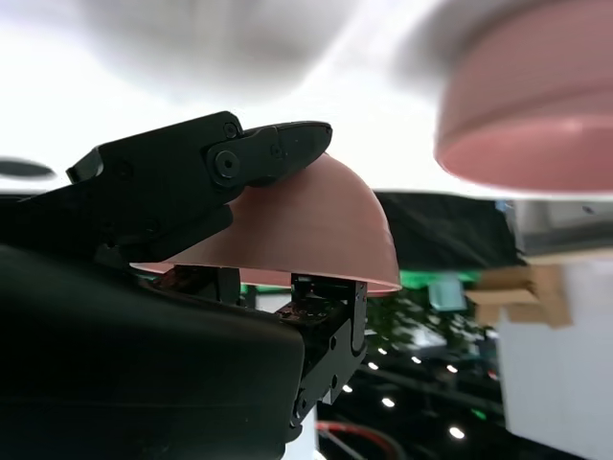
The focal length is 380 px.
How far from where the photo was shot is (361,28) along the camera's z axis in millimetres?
191

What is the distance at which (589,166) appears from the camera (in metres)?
0.23

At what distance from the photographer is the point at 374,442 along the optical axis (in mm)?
4456

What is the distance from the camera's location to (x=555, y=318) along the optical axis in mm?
1931

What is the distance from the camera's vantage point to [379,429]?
4678mm

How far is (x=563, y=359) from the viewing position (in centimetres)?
200.9

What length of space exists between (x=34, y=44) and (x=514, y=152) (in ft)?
0.92

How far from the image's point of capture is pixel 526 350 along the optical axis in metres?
2.19

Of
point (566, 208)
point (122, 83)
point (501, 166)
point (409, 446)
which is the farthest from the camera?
point (409, 446)

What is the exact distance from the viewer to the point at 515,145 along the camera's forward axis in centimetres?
25.0

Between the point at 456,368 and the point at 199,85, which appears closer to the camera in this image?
the point at 199,85

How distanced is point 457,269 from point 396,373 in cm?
479.1

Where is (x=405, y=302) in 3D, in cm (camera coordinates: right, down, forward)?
(93.8, 68.7, 366.7)

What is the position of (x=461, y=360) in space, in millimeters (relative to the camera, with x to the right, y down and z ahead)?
(1878, 1596, 4632)

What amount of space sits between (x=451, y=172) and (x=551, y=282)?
6.888 ft

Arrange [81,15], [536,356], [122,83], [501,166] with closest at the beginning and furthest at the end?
[81,15], [122,83], [501,166], [536,356]

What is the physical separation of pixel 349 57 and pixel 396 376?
18.307ft

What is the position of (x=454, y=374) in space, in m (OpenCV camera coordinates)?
(1.822, 1.788, 4.701)

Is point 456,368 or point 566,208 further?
point 456,368

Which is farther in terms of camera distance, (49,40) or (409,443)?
(409,443)

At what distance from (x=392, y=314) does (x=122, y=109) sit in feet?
11.84

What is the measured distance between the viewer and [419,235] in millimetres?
890

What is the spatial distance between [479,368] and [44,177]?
16.427 ft
